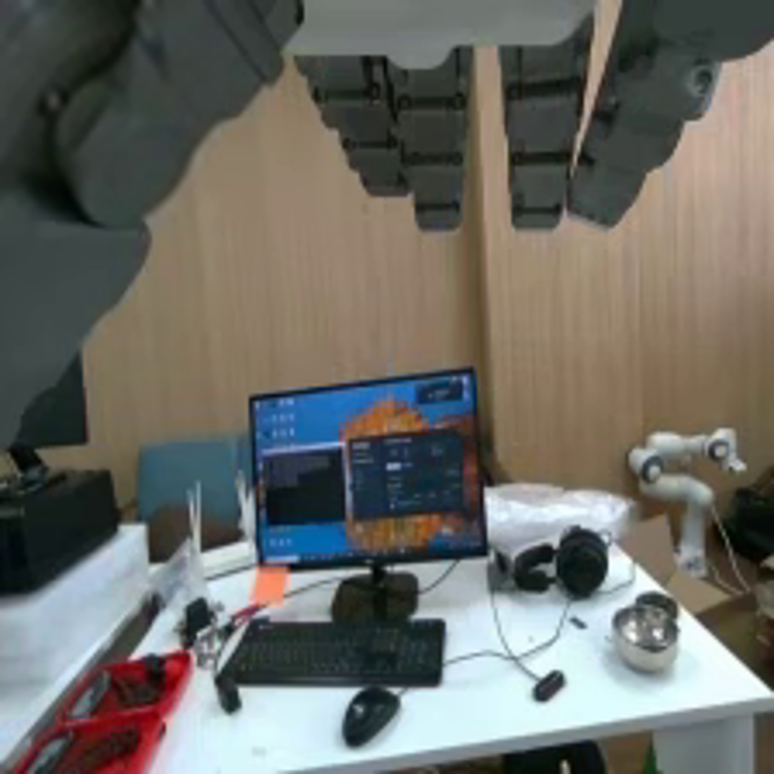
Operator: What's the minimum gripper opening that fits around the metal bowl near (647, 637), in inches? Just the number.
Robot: 4.2
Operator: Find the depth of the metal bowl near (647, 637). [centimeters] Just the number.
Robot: 83.6
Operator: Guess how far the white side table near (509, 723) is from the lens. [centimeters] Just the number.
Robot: 76.4
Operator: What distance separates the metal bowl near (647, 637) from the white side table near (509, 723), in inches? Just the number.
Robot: 11.2
